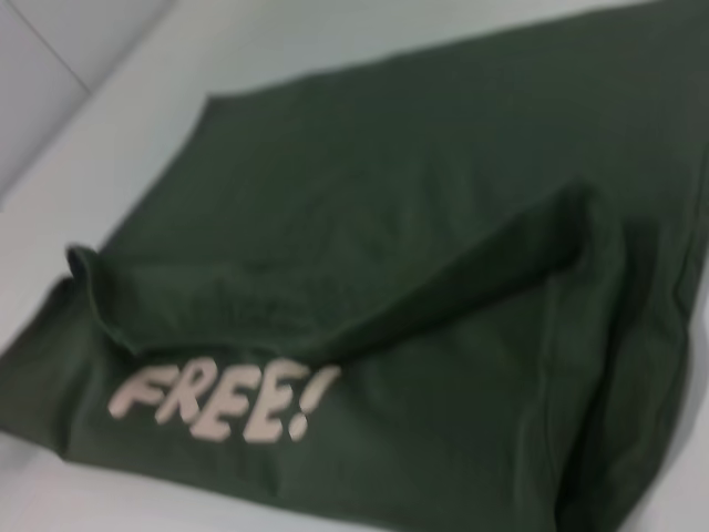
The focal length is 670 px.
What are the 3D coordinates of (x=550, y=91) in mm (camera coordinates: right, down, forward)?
(138, -129, 492)

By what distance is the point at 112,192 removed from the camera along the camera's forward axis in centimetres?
73.8

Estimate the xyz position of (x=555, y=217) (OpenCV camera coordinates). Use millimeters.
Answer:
(104, -27, 361)

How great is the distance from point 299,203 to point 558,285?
0.819ft

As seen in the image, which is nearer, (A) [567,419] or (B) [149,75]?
(A) [567,419]

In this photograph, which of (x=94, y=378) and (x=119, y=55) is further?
(x=119, y=55)

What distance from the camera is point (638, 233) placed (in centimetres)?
36.2

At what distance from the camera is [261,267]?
514mm

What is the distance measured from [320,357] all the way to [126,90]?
2.217 ft

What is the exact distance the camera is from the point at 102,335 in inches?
21.73

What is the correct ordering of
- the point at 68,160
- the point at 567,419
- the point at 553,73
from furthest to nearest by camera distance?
the point at 68,160 → the point at 553,73 → the point at 567,419

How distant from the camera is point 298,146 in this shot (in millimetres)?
610

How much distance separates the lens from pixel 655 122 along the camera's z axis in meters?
0.419

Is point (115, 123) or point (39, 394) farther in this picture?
point (115, 123)

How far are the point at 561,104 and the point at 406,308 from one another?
0.201 m

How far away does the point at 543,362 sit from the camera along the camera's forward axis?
33.9cm

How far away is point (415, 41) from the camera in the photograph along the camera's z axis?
64.0 centimetres

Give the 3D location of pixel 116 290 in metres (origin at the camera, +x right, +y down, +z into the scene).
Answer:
(-0.214, 0.020, 0.593)

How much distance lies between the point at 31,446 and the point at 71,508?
0.088m

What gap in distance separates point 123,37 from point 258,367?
0.792m

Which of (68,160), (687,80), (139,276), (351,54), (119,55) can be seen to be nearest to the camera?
(687,80)

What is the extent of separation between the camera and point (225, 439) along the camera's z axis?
0.411m

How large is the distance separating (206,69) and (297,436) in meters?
0.603
